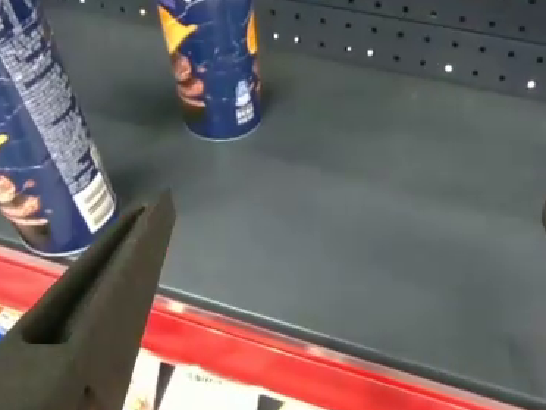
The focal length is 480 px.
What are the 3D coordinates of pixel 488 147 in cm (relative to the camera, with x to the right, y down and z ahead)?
(17.5, -4.6, 37.5)

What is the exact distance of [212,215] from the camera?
34.0cm

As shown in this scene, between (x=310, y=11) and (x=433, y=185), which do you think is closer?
(x=433, y=185)

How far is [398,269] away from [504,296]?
0.217 feet

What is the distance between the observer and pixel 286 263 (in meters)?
0.307

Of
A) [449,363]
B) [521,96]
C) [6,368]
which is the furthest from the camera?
[521,96]

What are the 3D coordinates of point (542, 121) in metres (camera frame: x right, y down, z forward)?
(0.234, -0.073, 0.396)

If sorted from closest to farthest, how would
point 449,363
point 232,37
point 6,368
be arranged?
1. point 6,368
2. point 449,363
3. point 232,37

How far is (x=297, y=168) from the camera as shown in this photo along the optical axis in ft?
1.202

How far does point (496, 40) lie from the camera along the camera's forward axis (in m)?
0.398

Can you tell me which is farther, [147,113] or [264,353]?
[147,113]

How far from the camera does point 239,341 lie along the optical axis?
0.921 ft

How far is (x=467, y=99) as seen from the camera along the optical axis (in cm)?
42.0

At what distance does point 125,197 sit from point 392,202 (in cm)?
19.2

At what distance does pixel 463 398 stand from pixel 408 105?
0.256 meters

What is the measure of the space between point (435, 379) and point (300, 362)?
75 mm

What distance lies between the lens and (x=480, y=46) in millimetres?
406

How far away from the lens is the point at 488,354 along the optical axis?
0.844 ft

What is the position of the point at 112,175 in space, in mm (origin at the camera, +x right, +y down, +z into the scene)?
(-118, -22, 376)

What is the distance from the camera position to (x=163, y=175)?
0.370 m

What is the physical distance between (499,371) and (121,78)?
0.395 m

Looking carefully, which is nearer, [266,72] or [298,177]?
[298,177]

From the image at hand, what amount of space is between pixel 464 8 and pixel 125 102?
0.300 meters
